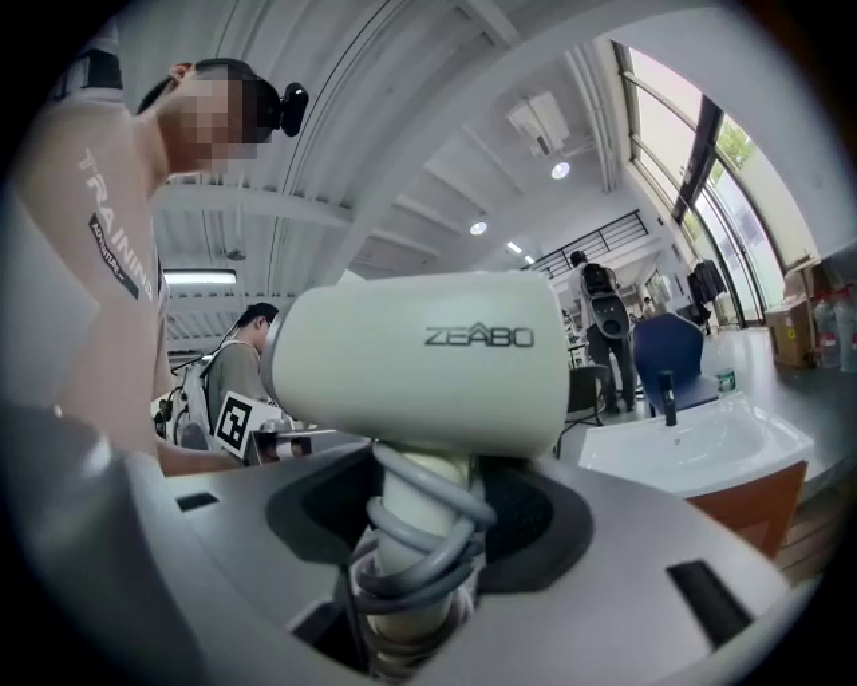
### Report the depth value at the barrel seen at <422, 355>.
0.063 m

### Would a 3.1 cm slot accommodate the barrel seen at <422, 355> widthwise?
No

